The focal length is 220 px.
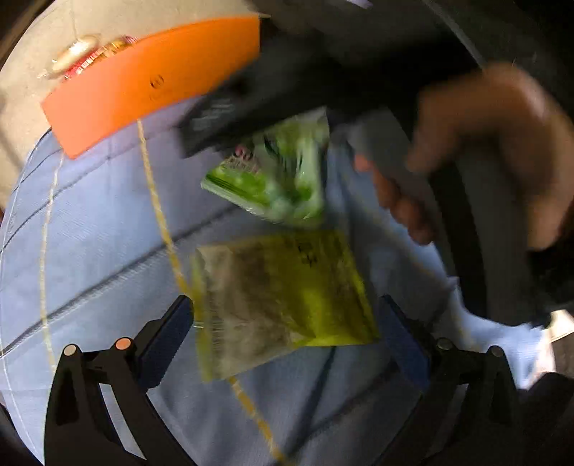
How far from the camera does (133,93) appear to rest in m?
0.205

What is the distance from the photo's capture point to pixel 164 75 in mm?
215

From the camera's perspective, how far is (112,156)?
200mm

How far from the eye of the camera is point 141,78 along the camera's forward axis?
19.5 cm

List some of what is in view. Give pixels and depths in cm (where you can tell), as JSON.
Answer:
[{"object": "green snack packet", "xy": [276, 176]}, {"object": "orange bin", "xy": [151, 86], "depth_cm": 21.6}, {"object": "yellow snack packet", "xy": [280, 305]}, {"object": "blue striped cloth", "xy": [90, 233]}]

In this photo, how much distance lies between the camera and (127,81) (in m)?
0.185
